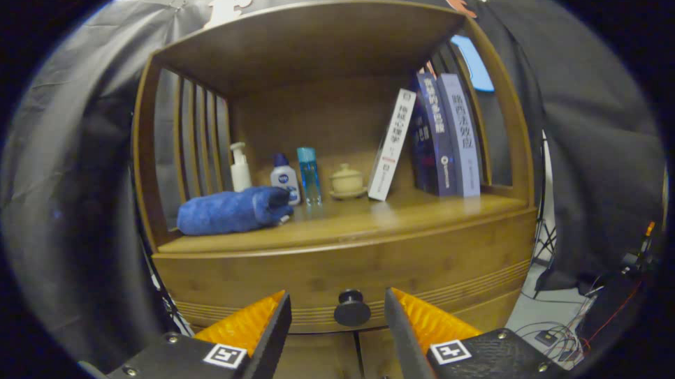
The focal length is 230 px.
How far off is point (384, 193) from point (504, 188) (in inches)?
8.54

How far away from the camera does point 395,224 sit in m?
0.25

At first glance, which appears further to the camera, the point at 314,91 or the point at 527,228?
the point at 314,91

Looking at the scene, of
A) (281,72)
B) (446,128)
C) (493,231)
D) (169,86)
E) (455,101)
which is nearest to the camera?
(493,231)

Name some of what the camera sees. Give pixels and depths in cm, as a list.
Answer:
- rolled blue towel (233,210): 29.5 cm
- white pump bottle (239,167): 49.8 cm
- lidded cup (346,181): 48.0 cm
- countertop (376,222): 27.6 cm
- round dark knob (352,308): 19.6 cm

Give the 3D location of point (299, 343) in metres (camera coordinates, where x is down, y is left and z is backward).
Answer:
(0.231, 0.051, -0.232)

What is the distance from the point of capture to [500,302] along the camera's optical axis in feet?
0.77

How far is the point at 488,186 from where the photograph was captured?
333mm

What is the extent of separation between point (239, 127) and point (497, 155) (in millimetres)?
827

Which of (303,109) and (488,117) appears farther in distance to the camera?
(488,117)

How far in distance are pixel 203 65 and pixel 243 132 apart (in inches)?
10.50

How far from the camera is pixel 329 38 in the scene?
350mm

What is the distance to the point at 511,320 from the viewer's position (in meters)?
0.23

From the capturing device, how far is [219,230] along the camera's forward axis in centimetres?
30.0

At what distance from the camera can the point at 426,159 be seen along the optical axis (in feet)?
1.39

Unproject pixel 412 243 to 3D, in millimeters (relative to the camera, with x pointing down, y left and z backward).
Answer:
(65, -80, -227)

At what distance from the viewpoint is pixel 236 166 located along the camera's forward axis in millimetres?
497

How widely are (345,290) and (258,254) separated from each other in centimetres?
10.6
